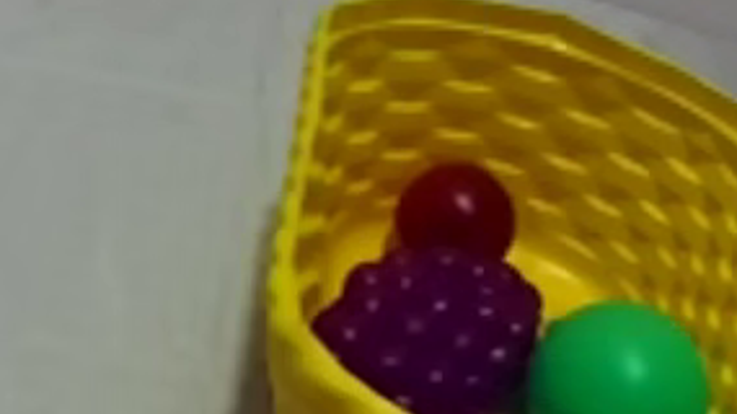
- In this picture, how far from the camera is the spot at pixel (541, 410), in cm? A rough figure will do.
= 33
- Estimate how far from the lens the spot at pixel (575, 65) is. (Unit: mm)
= 391
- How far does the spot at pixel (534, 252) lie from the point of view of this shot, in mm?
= 430
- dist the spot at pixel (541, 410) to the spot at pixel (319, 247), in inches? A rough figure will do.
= 4
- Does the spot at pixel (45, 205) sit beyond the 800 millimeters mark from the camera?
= No.
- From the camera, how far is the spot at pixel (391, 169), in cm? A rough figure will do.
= 41
